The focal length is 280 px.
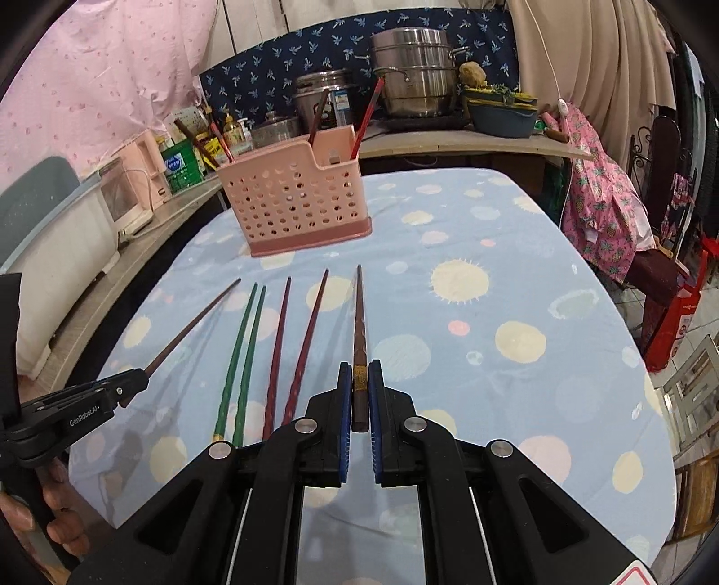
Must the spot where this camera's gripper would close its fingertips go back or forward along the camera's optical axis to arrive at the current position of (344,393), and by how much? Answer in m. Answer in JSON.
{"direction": "back", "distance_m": 0.036}

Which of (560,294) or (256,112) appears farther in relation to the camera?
(256,112)

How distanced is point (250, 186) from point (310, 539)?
37.0 cm

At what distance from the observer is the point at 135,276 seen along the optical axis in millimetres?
402

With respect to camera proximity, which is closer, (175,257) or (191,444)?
(191,444)

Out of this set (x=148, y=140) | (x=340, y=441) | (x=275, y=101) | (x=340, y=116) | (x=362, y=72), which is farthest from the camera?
(x=275, y=101)

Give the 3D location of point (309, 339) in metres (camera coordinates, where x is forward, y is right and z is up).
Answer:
(0.255, -0.048, -0.035)

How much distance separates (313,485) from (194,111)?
1.479 metres

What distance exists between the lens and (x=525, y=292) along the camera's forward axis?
0.243 meters

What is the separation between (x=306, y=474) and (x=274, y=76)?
4.535 feet

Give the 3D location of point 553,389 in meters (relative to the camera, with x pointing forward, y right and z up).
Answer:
(0.169, 0.148, -0.066)

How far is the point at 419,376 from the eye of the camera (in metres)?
0.207

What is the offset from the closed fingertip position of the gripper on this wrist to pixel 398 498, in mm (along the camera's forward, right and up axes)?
(14, 22, -87)

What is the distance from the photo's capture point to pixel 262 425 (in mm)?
199

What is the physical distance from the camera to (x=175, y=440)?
0.635ft

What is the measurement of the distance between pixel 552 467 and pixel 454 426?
0.264ft

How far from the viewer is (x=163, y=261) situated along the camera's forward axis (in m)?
0.478

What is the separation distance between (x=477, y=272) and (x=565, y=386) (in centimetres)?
15.2

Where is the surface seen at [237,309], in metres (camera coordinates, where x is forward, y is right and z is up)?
(0.310, -0.147, -0.008)

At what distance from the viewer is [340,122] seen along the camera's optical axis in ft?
2.705

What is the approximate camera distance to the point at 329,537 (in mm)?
130

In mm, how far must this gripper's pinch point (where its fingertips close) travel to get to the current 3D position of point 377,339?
114

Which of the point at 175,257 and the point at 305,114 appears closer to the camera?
the point at 175,257

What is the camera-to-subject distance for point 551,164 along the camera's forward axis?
0.665 meters

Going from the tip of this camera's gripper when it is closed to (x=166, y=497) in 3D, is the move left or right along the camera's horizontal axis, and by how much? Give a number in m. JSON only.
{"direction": "left", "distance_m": 0.046}

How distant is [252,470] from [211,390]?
210 millimetres

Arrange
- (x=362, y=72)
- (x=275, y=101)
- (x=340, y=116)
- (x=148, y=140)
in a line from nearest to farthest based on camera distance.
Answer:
(x=148, y=140) < (x=340, y=116) < (x=362, y=72) < (x=275, y=101)
